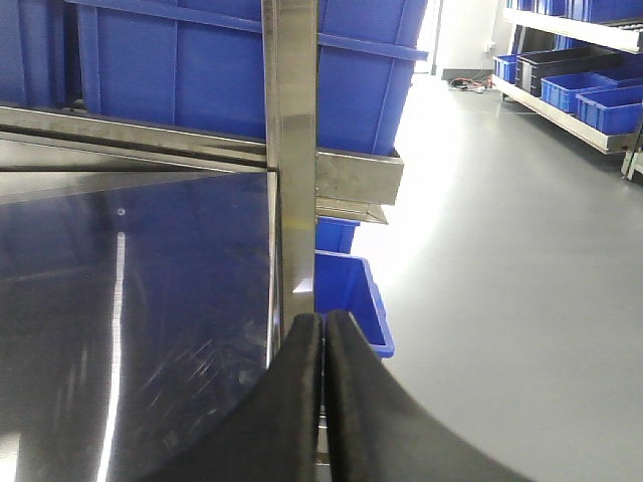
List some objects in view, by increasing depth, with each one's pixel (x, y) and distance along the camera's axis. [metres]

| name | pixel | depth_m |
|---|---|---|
| blue plastic bin | [31, 31] | 0.654 |
| metal shelving rack | [312, 181] | 0.664 |
| blue plastic bin | [200, 64] | 0.682 |
| blue plastic bin | [343, 281] | 1.213 |
| blue plastic bin | [616, 111] | 2.777 |

